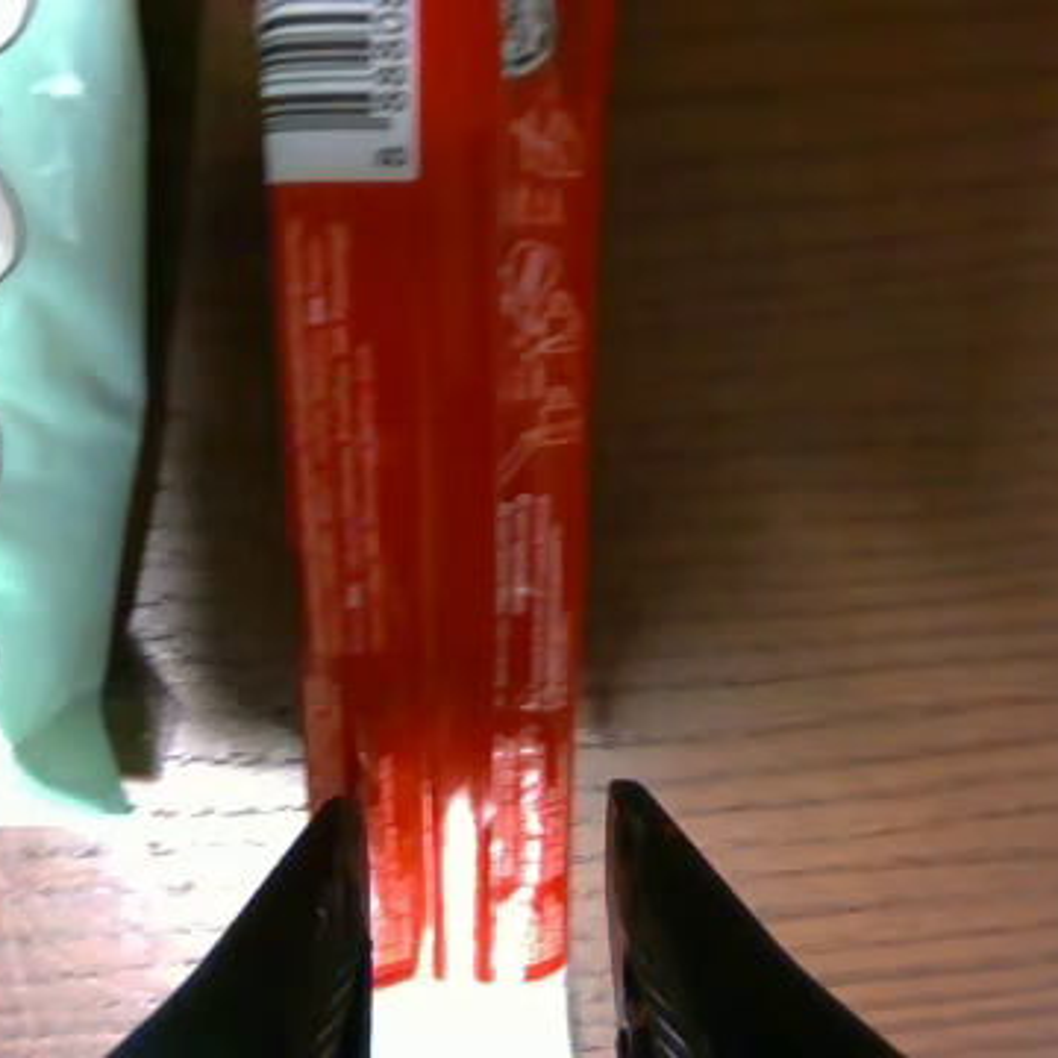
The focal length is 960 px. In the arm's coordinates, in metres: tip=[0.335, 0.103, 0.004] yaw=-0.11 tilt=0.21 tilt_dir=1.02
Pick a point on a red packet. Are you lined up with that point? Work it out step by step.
Red packet: at (430, 92)
Going straight down, the gripper lands at: (461, 869)
Offset right in the image ≈ -0.003 m
Offset up in the image ≈ 0.072 m
Image right, in the arm's axes = (cos(yaw), sin(yaw)) = (cos(-0.11), sin(-0.11)) = (0.994, -0.110)
Image up, in the arm's axes = (-sin(yaw), cos(yaw)) = (0.110, 0.994)
Move = offset right × image right + offset up × image up = -0.003 × (0.994, -0.110) + 0.072 × (0.110, 0.994) = (0.005, 0.072) m
Target = tip + move = (0.335, 0.103) + (0.005, 0.072) = (0.340, 0.175) m
Length of the move = √(0.005² + 0.072²) = 0.072 m
Lined up (within 0.02 m)? 0.072 ≥ 0.02, so no
